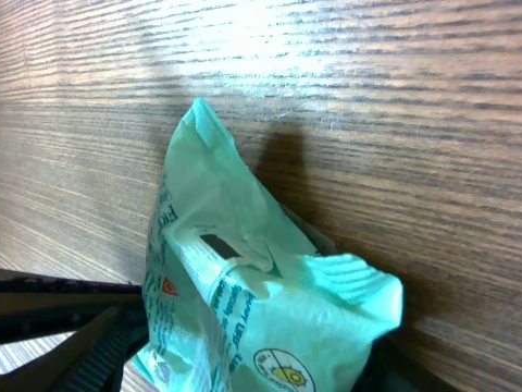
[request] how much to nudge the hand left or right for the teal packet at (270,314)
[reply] 0.9 cm right
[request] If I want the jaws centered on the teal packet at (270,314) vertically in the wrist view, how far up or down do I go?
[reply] 1.9 cm up
